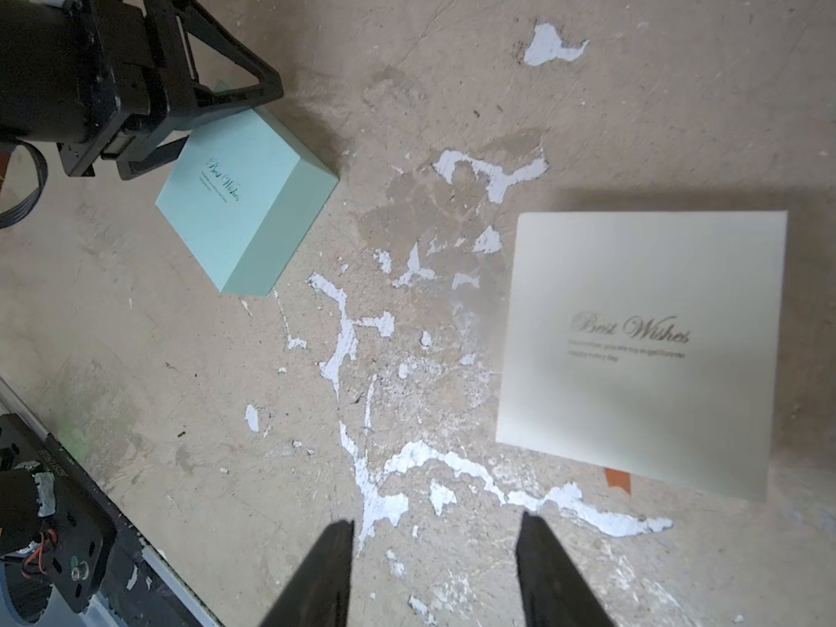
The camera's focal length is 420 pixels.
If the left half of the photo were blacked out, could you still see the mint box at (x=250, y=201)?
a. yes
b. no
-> b.
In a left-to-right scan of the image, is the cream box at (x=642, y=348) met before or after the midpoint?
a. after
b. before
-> a.
